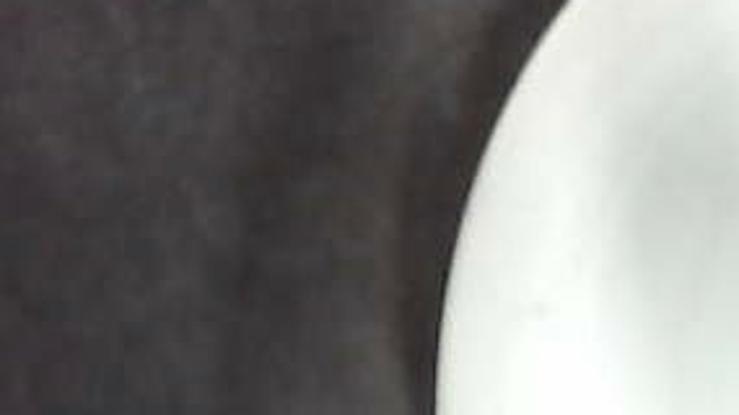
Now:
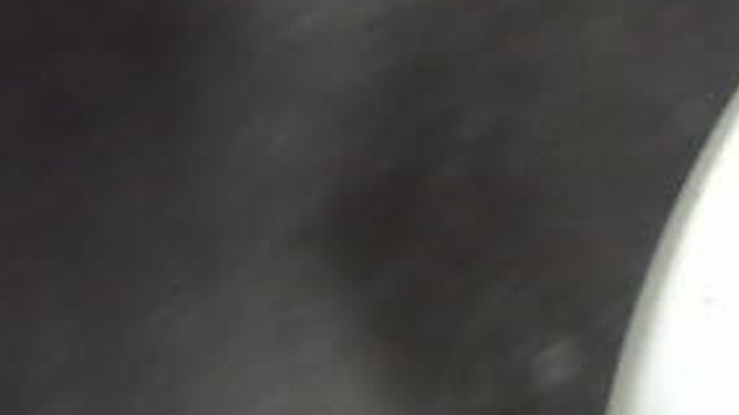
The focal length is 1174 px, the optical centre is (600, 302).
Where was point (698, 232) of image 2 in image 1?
moved
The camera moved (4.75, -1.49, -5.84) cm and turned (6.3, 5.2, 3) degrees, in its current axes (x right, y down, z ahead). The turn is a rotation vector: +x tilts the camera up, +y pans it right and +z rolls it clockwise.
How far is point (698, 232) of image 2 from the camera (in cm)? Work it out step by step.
Same point in image 1: it moved, so can't triangulate
Estimated depth ≈ 12.6 cm
